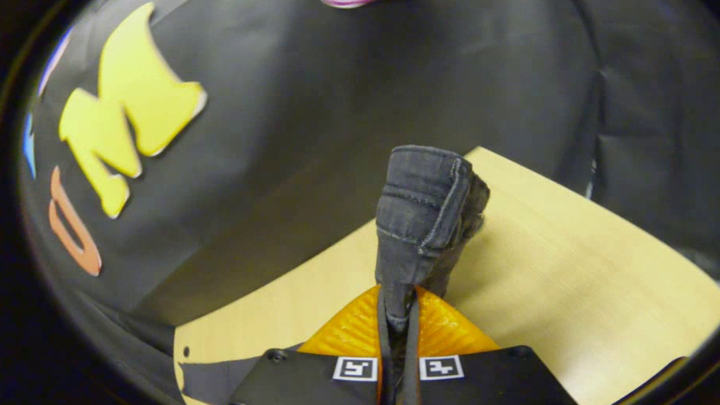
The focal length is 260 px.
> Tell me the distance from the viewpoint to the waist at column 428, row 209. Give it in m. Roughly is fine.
0.10 m
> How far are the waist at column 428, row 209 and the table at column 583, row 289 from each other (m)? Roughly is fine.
0.24 m
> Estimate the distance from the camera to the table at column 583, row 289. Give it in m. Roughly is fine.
0.18 m
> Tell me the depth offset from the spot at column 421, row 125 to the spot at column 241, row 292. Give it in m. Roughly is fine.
0.12 m
